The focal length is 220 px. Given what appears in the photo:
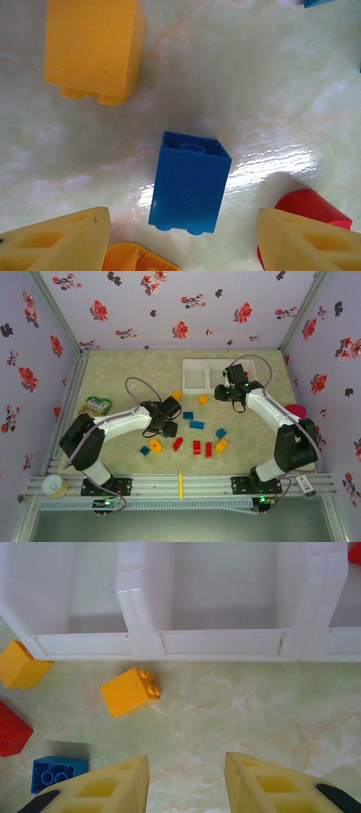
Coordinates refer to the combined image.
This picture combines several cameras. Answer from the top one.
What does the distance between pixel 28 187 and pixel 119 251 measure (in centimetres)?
6.6

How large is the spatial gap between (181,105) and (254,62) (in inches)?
1.76

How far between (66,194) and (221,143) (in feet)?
0.317

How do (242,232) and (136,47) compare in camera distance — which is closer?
(136,47)

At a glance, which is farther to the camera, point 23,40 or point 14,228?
point 14,228

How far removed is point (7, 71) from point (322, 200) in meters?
0.184

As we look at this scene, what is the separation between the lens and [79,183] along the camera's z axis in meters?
0.130

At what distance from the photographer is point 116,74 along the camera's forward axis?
0.087m

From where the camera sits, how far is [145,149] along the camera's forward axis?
127mm

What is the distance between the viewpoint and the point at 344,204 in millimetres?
139

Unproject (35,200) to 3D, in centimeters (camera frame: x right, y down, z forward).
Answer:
(-8.7, 3.9, 13.2)

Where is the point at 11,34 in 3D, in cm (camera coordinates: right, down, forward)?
(-8.5, -5.0, 11.0)

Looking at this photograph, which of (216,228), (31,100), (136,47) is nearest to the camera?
(136,47)

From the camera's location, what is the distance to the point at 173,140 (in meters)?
0.116

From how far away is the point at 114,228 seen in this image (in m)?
0.138

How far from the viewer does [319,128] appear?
12.7 centimetres

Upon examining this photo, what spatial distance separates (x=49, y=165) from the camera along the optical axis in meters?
0.127
